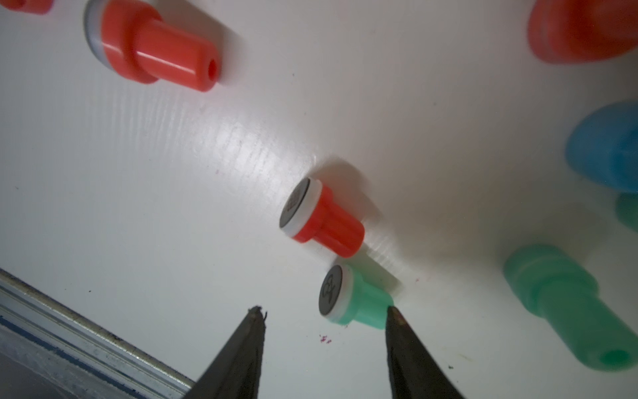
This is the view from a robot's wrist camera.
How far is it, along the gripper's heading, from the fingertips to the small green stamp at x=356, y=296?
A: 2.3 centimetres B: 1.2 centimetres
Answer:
B
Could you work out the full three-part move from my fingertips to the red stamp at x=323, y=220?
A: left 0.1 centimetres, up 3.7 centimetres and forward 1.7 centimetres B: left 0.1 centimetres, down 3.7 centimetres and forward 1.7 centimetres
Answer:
A
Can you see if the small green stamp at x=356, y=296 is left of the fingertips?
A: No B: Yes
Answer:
A
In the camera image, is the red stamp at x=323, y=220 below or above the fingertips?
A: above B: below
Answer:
A
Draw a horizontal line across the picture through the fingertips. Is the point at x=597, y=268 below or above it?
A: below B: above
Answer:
B
